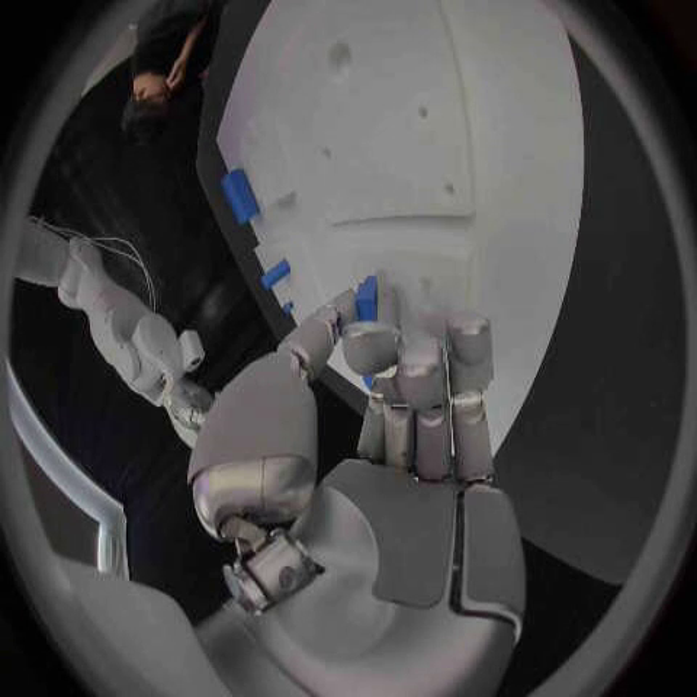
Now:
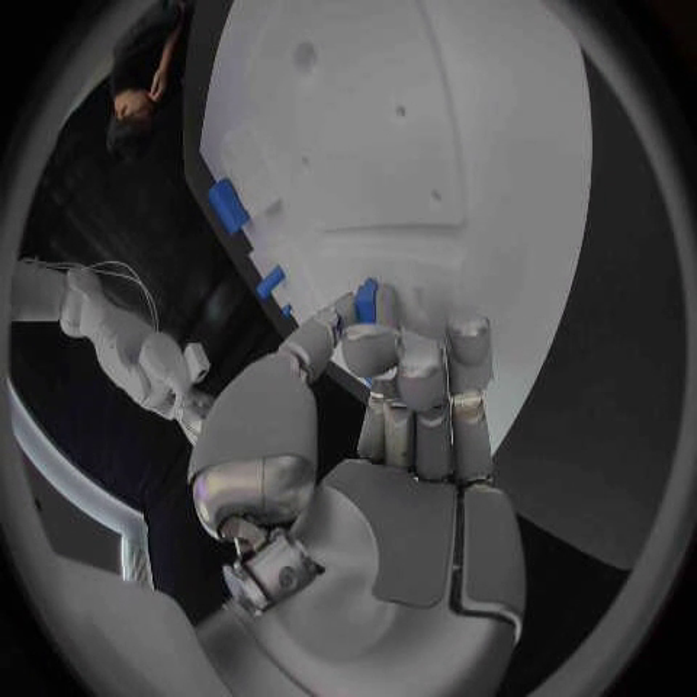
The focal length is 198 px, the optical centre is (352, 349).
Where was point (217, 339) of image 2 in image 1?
[212, 337]
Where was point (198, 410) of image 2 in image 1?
[188, 399]
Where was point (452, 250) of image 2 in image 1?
[460, 243]
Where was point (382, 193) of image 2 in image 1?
[399, 186]
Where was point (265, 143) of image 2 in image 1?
[286, 134]
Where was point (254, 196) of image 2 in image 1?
[268, 187]
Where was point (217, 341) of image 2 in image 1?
[212, 340]
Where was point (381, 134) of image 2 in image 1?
[402, 131]
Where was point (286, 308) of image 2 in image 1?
[287, 306]
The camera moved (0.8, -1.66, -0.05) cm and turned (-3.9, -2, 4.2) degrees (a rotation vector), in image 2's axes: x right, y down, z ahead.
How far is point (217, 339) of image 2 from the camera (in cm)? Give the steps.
Match in image 1: (212, 337)
Lens distortion: too large to triangulate
Depth by eye ≈ 104.9 cm
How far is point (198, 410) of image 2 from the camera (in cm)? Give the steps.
Match in image 1: (188, 399)
Lens distortion: too large to triangulate
Depth by eye ≈ 26.3 cm
